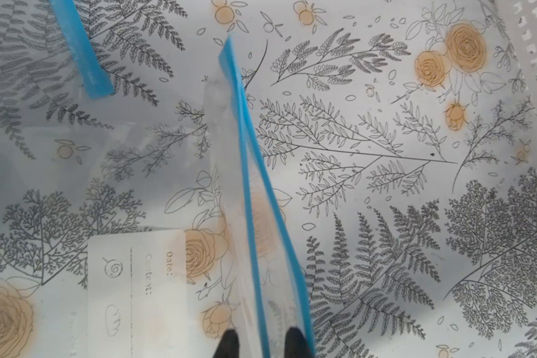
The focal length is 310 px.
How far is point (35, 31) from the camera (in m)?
0.178
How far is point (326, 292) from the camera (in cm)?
20.2
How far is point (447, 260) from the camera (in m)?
0.224
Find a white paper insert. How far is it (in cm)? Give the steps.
Position in the image: (137, 337)
Edges: (87, 337), (187, 337)
Apparent span = 187 - 87 = 100 px
Actual span ≈ 5.3 cm
Distance from the camera = focal length * actual span / apparent span = 310 * 5.3 / 100 = 16.4 cm
